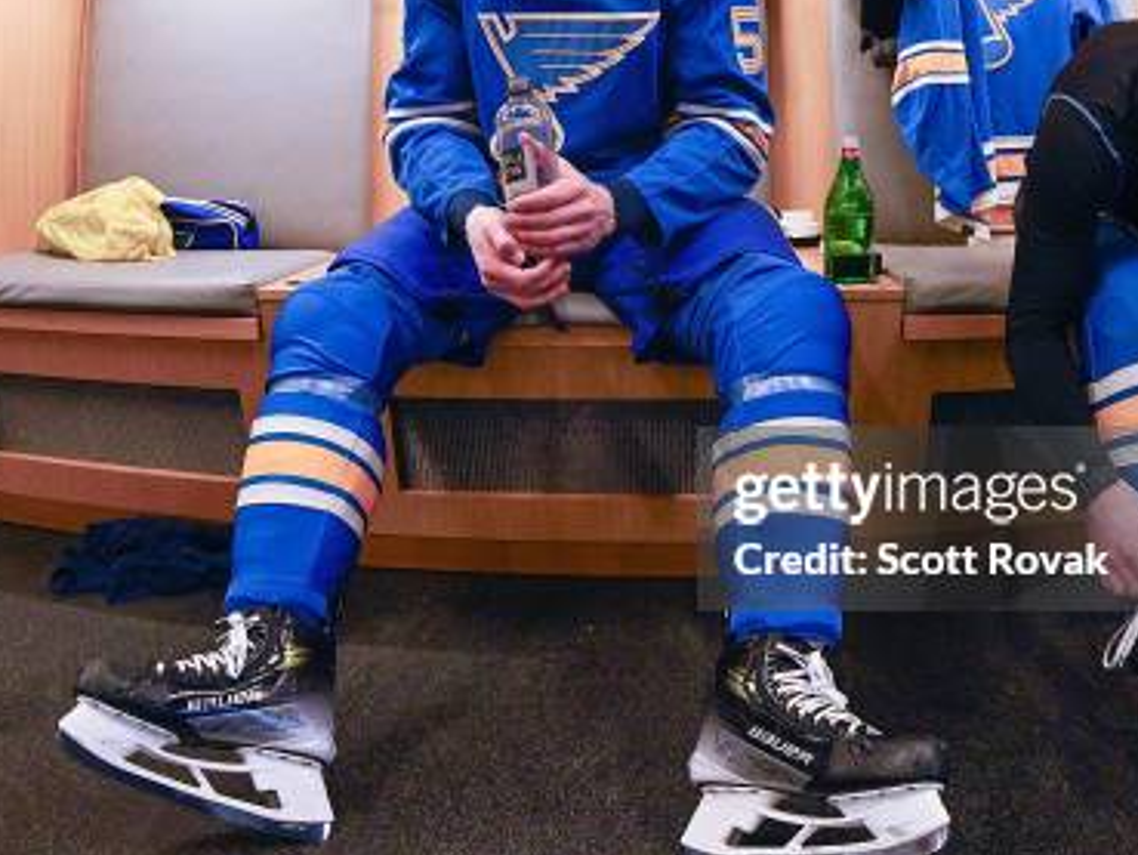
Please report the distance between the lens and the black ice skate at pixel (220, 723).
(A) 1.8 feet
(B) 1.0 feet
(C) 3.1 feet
C

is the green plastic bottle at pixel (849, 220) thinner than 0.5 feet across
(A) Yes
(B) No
A

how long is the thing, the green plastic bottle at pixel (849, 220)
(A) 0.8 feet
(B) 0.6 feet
A

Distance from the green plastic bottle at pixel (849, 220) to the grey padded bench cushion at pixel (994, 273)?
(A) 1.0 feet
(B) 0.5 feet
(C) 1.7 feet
A

